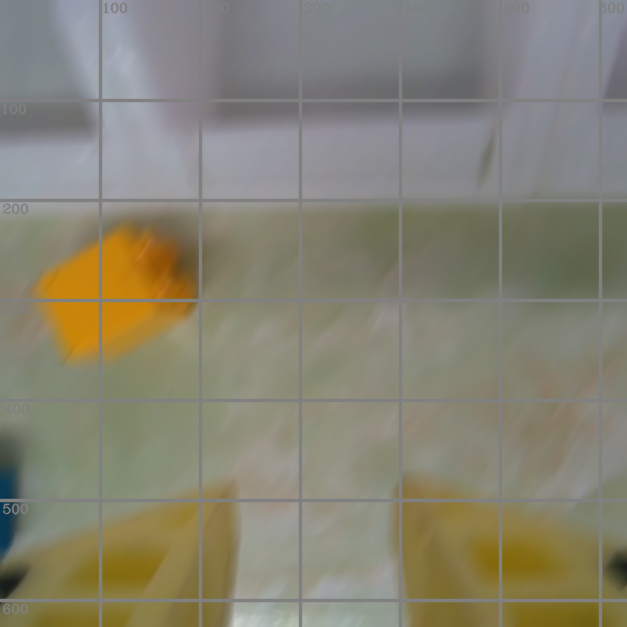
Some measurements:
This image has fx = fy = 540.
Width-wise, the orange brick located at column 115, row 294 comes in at 5 centimeters.
